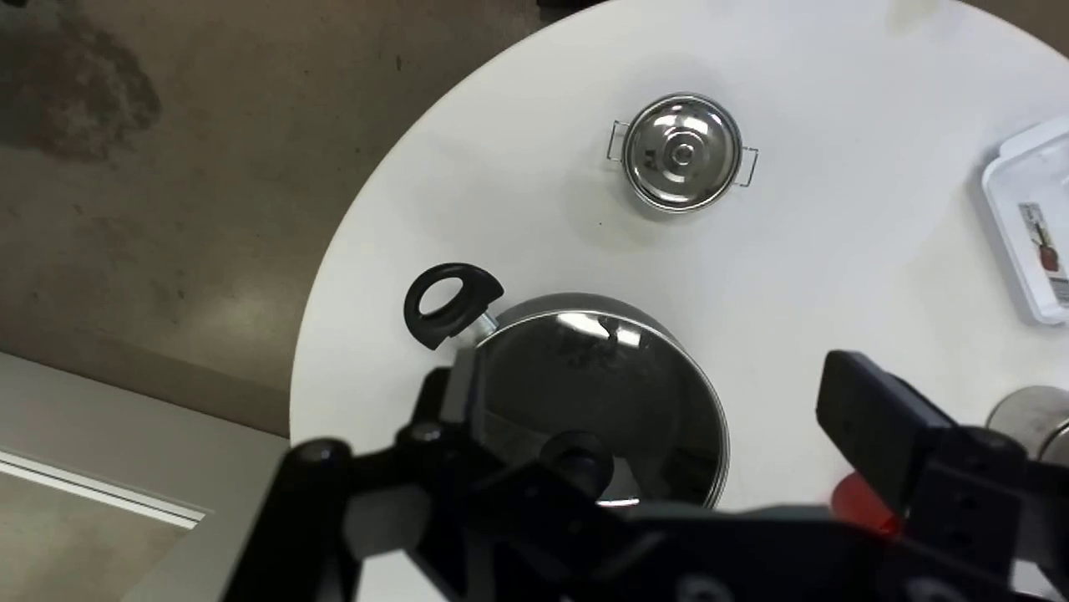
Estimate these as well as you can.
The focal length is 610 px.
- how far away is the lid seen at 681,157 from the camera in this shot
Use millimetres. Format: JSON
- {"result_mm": 524}
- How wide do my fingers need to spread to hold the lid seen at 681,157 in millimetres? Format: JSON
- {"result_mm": 97}
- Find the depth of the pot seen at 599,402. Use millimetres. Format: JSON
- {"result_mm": 513}
